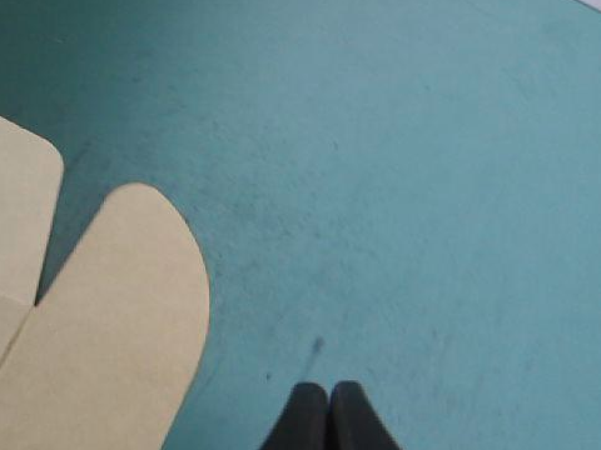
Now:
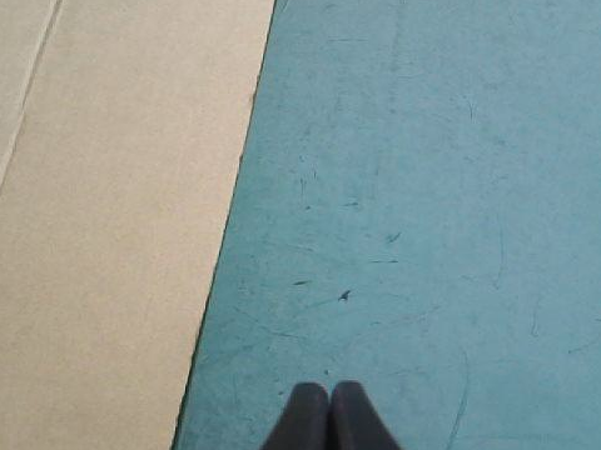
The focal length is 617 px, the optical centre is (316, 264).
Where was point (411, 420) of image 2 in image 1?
out of view
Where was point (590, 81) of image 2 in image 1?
out of view
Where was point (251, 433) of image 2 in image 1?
out of view
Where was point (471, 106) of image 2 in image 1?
out of view
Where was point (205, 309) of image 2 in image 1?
out of view
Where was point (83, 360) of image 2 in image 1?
out of view
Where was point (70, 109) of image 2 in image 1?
out of view
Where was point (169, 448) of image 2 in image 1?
out of view
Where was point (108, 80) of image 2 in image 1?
out of view
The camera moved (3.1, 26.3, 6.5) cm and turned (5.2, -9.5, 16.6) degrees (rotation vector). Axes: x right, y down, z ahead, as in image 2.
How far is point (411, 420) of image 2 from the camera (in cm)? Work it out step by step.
Same point in image 1: out of view, so can't triangulate
Depth by eye ≈ 23.3 cm
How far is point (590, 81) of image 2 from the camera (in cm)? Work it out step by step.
Same point in image 1: out of view, so can't triangulate
Depth by eye ≈ 28.5 cm
